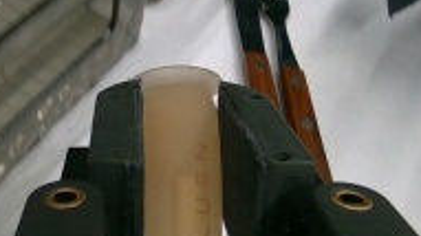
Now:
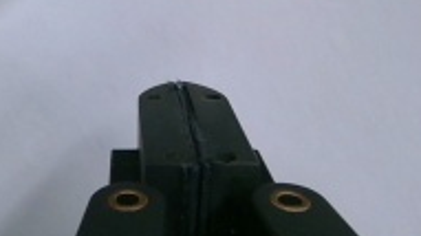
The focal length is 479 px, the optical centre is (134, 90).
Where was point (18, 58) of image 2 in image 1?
out of view
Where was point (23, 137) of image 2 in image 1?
out of view
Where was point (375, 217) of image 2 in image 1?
out of view
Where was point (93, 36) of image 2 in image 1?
out of view
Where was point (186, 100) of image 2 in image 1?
on the gripper
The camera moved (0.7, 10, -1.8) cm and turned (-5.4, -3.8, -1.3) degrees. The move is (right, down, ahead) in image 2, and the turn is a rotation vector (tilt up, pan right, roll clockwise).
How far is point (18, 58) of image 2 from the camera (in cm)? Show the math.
Match in image 1: out of view, so can't triangulate
Depth by eye: about 17.8 cm
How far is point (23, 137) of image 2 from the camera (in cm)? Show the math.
Match in image 1: out of view, so can't triangulate
Depth by eye: about 16.1 cm
